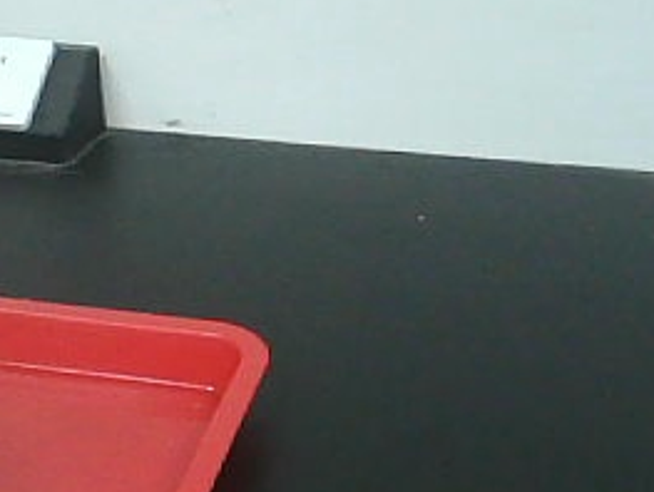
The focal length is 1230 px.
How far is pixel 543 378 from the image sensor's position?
673 millimetres

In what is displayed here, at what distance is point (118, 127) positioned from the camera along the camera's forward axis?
3.358 ft

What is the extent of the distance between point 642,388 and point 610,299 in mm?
105

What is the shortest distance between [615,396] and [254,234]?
0.28 meters

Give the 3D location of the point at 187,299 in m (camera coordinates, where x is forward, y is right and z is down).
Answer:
(0.752, -0.086, 0.033)

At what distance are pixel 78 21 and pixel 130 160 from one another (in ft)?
0.42

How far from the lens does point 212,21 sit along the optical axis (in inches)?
38.36

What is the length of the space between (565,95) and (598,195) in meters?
0.08

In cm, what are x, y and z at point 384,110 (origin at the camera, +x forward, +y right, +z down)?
(97.6, 4.4, -10.5)

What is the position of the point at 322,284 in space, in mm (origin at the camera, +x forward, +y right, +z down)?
(773, -4, 24)

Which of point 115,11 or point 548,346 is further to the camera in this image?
point 115,11

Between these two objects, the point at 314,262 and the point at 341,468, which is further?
the point at 314,262

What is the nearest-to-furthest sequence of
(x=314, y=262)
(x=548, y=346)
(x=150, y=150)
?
(x=548, y=346)
(x=314, y=262)
(x=150, y=150)

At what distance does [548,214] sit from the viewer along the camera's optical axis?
878 mm

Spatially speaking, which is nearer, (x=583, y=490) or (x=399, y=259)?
(x=583, y=490)

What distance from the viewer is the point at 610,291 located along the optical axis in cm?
77.1

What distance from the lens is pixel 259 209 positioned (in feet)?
2.87

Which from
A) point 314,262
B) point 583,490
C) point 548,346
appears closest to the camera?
point 583,490

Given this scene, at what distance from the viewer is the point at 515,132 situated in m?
0.96

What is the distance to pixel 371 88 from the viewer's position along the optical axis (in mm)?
971

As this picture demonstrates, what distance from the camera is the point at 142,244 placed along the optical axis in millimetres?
821

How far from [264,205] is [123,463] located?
329 mm

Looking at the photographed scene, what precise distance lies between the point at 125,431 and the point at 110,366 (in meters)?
0.05
